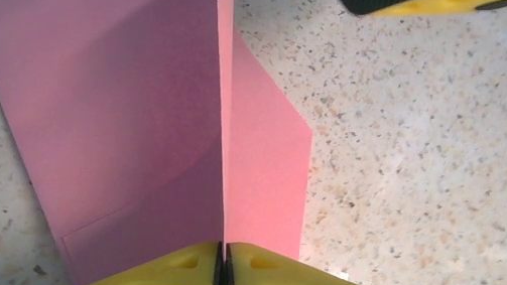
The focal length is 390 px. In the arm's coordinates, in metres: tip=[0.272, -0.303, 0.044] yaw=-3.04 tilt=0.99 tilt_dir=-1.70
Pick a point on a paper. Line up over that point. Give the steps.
Paper: at (161, 144)
Where the gripper would land: (189, 275)
Error right in the picture: about -0.013 m
Error up in the picture: about 0.042 m
Picture right, in the arm's axes = (cos(yaw), sin(yaw)) = (cos(-3.04), sin(-3.04)) = (-0.995, -0.101)
Picture up, in the arm's axes = (-sin(yaw), cos(yaw)) = (0.101, -0.995)
Move = error right * picture right + error up * picture up = -0.013 * (-0.995, -0.101) + 0.042 * (0.101, -0.995) = (0.017, -0.040) m
Target = tip + move = (0.272, -0.303) + (0.017, -0.040) = (0.289, -0.343) m
Length of the move = sqrt(0.017^2 + (-0.040)^2) = 0.043 m
Lined up to begin with (within 0.02 m)? 0.043 >= 0.02, so no
